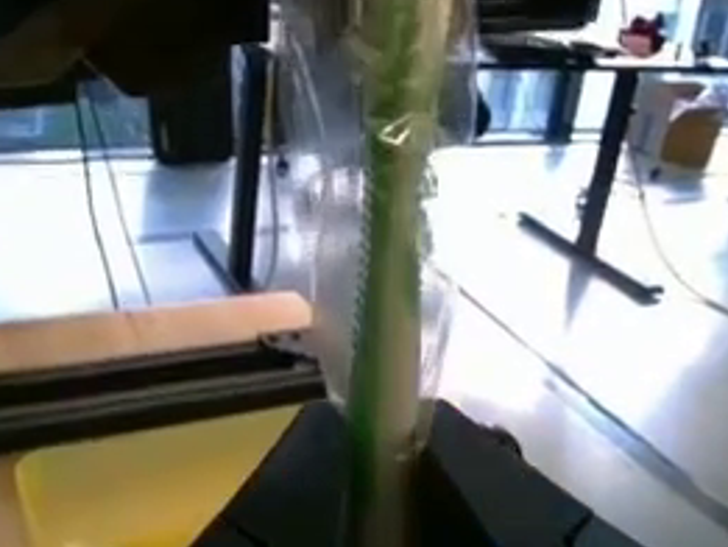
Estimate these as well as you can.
When the spot at pixel 525,353 and the green-handled toothbrush located at 372,196 are compared by camera distance, the farther is the spot at pixel 525,353.
Relative to the camera, the spot at pixel 659,344 sits at a depth of 2.89 m.
Along the camera's viewing axis, the spot at pixel 575,313 is 3.02 m out.
The distance from the green-handled toothbrush located at 372,196 to the spot at pixel 525,353 is 2.70 m.
The distance between the lens and the spot at pixel 500,297 is 3.10 m.
The distance from the camera to the spot at pixel 517,113 is 4.51 m.
Looking at the spot at pixel 634,160 and the spot at pixel 26,202, the one further back is the spot at pixel 634,160.
Going straight from the spot at pixel 500,297 to the spot at pixel 517,113 covers 1.68 m.
